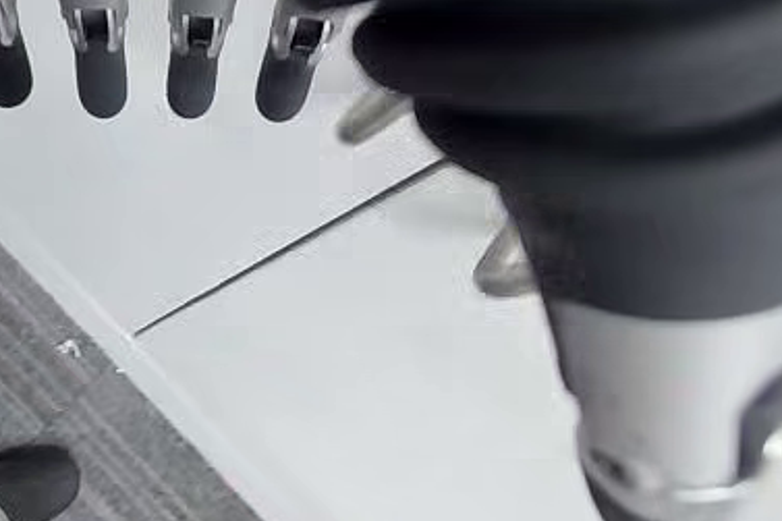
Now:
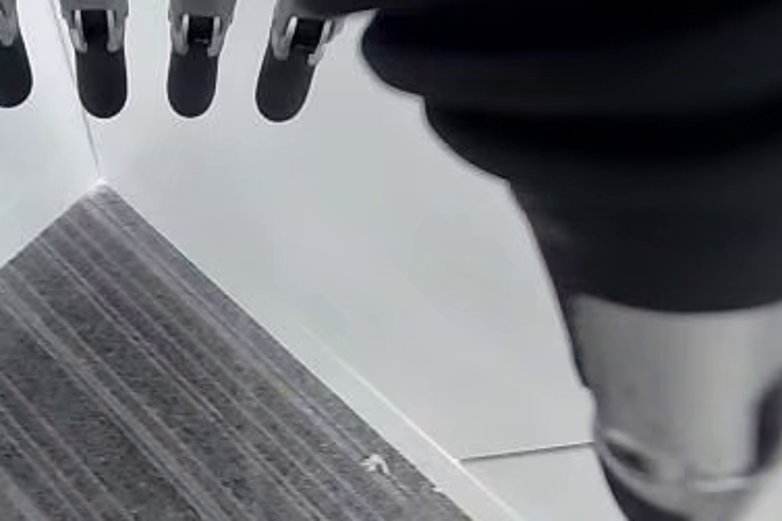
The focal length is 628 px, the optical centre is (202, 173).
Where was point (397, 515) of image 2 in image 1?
[81, 393]
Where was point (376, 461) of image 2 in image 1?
[69, 346]
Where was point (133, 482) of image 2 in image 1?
out of view
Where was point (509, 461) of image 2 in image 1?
[172, 330]
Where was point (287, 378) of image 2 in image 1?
out of view
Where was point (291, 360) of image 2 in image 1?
[3, 252]
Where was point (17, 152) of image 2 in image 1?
out of view
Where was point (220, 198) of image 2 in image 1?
out of view
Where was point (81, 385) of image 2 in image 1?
out of view
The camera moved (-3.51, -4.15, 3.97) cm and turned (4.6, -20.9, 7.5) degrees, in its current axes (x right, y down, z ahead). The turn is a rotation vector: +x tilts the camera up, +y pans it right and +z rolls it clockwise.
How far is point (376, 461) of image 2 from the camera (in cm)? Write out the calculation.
In image 1: (69, 346)
Lens distortion: small
With the camera's turn undone = (69, 346) rotated by (-4.6, 20.9, -7.5) degrees = (328, 402)
Parallax in y = 402 - 461 = -59 px
Pixels from centre = 402 - 173 = 229 px
Depth = (focal length * move down - pixels from centre * move ahead) / parallax = (628 * (-4.15) - 229 * 3.97) / (-59) = (-2606.2 - 909.13) / (-59) = -3515.33 / (-59) = 59.6 cm
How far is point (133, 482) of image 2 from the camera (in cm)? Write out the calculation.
In image 1: out of view, so can't triangulate
Depth: about 59.3 cm
